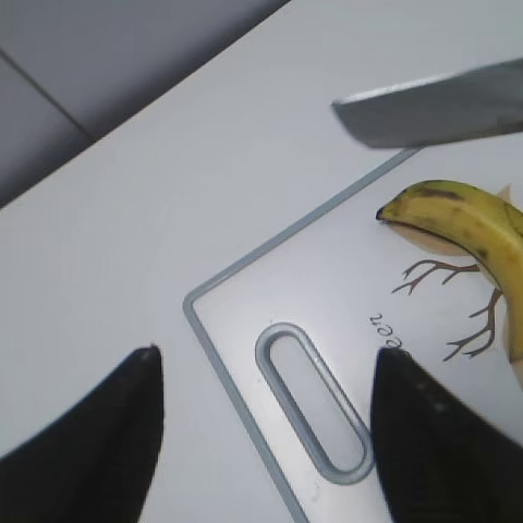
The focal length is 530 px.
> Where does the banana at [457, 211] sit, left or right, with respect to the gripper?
right
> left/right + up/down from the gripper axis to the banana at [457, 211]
12.0 cm to the right, 2.3 cm down
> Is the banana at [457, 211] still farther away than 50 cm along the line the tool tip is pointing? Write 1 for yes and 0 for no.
0
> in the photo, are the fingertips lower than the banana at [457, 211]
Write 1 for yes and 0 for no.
1
